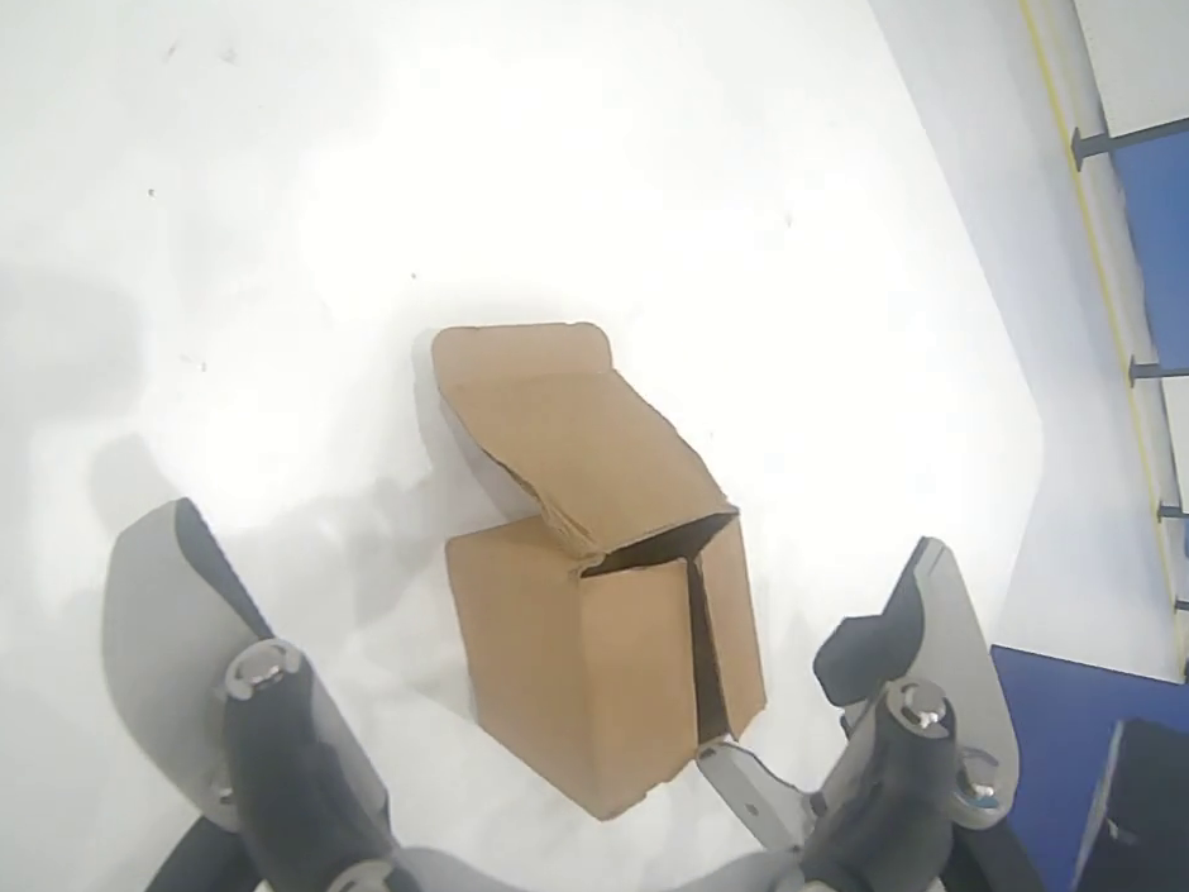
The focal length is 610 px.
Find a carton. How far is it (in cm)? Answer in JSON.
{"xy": [596, 656], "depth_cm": 18.1}
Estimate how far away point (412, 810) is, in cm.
23.4
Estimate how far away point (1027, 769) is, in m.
0.560
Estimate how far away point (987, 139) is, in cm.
207.3
